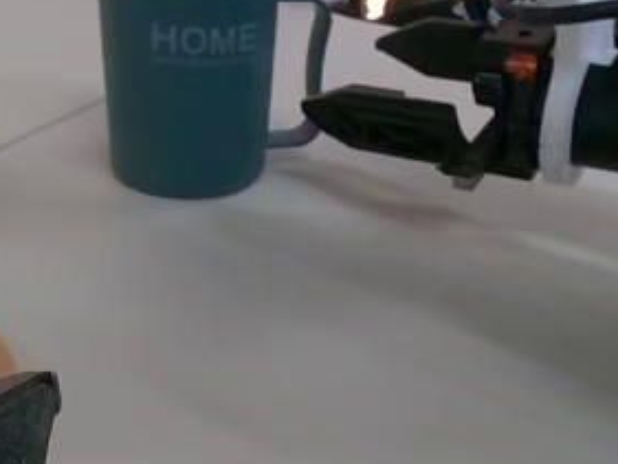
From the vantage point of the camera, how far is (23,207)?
0.386 metres

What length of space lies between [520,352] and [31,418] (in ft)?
0.818

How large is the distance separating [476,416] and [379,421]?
3.3 cm

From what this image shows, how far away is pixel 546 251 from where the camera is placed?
0.386 m

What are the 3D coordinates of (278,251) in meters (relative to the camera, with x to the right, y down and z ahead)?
(-0.013, 0.009, 0.368)

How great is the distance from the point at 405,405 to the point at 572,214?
0.591ft

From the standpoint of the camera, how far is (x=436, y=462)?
25.9 centimetres

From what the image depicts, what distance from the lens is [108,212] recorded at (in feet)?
1.274

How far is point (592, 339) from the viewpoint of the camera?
32.6 centimetres

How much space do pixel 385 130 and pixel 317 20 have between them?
7.7 cm

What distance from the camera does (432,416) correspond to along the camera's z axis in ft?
0.913

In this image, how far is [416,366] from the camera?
0.302 metres

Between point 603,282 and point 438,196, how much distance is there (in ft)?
0.305

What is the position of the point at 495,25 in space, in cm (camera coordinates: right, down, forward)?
(7.5, -8.3, 36.7)

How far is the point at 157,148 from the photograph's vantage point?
0.392 meters

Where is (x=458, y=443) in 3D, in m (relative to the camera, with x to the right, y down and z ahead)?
(0.047, 0.066, 0.268)

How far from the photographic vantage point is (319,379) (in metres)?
0.291

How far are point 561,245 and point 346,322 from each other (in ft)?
0.401
